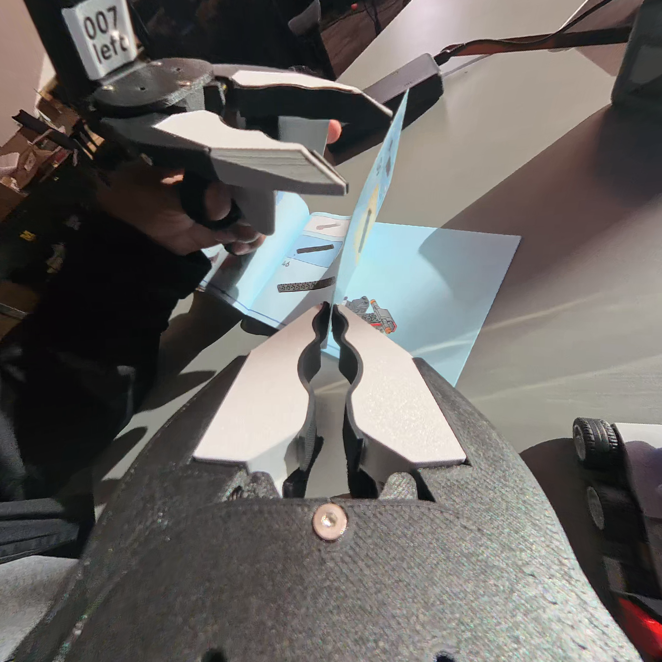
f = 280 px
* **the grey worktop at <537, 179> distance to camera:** 19.8 cm
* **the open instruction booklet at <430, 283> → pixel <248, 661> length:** 19.8 cm
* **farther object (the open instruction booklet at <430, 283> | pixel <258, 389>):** The open instruction booklet at <430, 283>
